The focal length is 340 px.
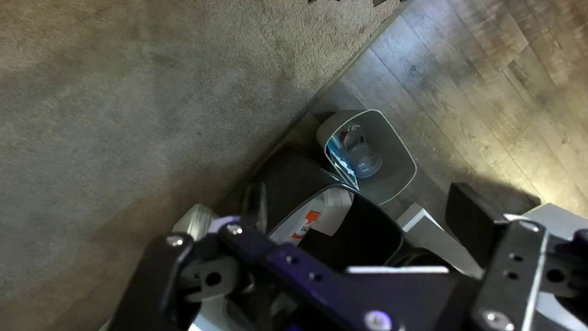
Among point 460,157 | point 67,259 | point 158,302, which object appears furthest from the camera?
point 460,157

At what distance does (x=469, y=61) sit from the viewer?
4.229 feet

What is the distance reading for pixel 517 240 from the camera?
108 mm

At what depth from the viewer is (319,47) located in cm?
115.1

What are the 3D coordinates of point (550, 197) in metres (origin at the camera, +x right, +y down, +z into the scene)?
(1.171, 0.144, 1.555)

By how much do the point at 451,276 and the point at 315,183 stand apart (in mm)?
649

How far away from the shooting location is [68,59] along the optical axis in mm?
1021

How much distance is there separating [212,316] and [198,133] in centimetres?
61.1

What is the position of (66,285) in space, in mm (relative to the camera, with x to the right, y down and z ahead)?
(-828, 431, 1216)

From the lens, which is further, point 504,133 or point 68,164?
point 504,133

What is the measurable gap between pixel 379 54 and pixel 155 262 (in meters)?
1.246

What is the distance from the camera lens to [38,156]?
1.080 meters

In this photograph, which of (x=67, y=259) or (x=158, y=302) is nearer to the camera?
(x=158, y=302)

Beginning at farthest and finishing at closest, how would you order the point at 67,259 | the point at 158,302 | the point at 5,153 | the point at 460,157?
the point at 460,157 > the point at 67,259 > the point at 5,153 > the point at 158,302

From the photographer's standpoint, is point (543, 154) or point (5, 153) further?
point (543, 154)

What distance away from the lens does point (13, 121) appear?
1.038m

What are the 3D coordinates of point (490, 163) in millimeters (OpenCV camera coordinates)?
(831, -10, 1442)

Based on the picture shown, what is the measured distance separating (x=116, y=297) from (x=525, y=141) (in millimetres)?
1768

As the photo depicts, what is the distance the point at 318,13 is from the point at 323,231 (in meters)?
0.713

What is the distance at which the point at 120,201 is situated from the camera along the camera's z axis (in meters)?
1.167

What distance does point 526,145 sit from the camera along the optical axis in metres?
1.448

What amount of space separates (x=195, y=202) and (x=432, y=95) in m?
0.985

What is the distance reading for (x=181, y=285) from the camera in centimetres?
9.4
